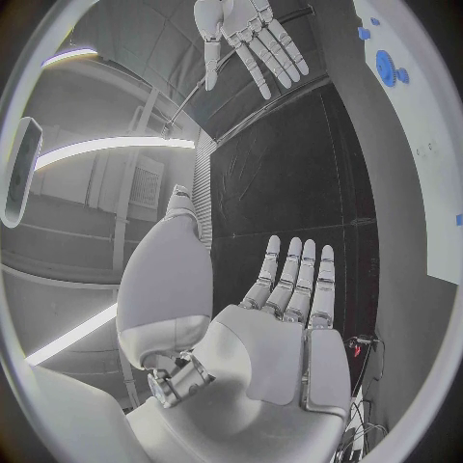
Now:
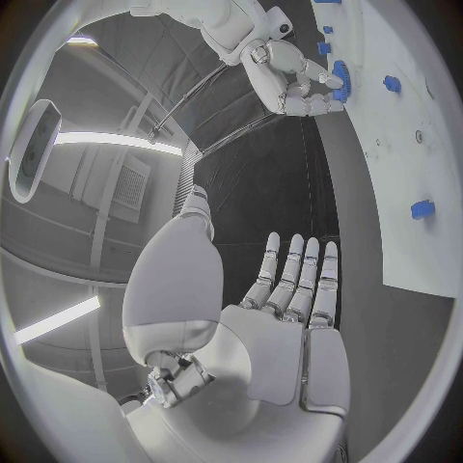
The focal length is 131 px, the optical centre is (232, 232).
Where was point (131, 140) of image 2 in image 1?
[142, 140]
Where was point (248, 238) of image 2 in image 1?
[275, 226]
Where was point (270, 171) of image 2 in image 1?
[293, 154]
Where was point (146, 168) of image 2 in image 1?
[159, 166]
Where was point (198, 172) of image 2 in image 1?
[214, 162]
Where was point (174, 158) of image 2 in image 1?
[186, 152]
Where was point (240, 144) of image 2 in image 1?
[258, 128]
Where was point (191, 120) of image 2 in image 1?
[203, 109]
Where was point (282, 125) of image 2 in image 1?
[302, 105]
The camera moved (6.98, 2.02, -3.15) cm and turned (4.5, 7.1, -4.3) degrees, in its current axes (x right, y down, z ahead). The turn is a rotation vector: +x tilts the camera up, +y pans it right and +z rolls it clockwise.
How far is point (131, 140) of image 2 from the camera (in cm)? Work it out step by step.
Same point in image 1: (142, 140)
Lens distortion: too large to triangulate
Estimated depth ≈ 115.3 cm
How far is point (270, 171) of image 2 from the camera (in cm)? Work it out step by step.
Same point in image 1: (293, 154)
Lens distortion: too large to triangulate
Estimated depth ≈ 87.2 cm
